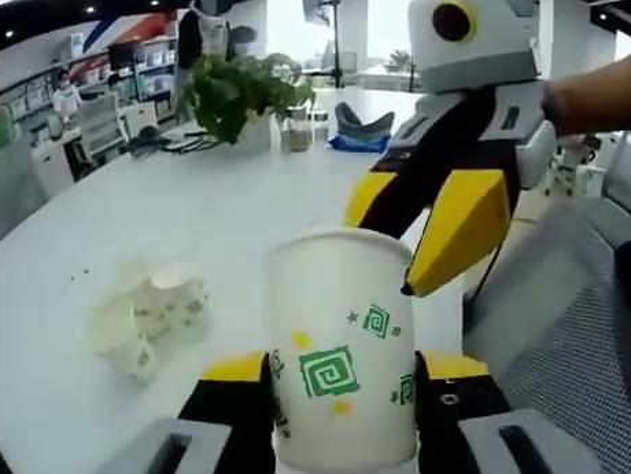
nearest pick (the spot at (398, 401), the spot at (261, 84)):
The spot at (398, 401)
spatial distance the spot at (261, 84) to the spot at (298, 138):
189 mm
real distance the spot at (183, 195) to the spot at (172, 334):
390 mm
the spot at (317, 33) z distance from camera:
4371 mm
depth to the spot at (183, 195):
620 mm
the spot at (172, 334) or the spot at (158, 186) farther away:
The spot at (158, 186)
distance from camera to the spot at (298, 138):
783 mm
